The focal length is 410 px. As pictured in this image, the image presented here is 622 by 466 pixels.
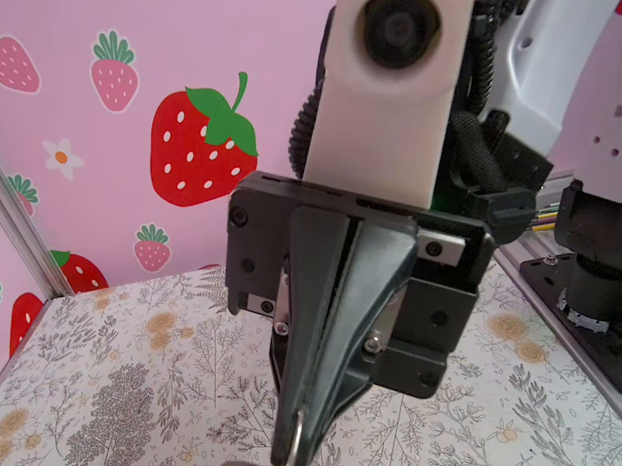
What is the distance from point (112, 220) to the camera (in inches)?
27.55

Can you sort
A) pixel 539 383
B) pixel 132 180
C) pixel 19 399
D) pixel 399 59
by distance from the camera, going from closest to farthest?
pixel 399 59 → pixel 539 383 → pixel 19 399 → pixel 132 180

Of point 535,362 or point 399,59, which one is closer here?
point 399,59

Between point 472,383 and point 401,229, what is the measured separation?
34.2 centimetres

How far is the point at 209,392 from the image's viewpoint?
1.497 ft

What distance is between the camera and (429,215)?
0.552ft

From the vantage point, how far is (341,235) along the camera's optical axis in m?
0.14

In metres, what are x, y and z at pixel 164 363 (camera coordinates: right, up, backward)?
(-0.195, -0.162, -0.508)

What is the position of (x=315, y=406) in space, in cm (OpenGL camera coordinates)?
(0.1, -4.2, -10.3)

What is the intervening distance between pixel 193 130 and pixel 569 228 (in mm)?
503

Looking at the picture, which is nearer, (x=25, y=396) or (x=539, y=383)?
(x=539, y=383)

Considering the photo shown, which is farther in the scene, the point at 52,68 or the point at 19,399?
the point at 52,68

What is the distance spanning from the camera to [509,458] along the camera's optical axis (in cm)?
35.5

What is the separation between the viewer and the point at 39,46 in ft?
1.88

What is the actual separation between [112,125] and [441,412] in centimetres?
58.6

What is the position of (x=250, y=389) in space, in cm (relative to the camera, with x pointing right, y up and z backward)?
(-7.3, -17.1, -45.4)

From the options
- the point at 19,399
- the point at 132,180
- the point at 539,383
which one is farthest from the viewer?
the point at 132,180

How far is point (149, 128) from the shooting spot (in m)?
0.64

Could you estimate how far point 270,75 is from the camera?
62.6 centimetres

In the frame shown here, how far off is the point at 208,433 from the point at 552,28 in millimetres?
415

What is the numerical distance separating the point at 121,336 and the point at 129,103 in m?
0.33

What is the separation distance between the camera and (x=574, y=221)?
0.42 metres

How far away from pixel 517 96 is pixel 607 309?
0.959 feet
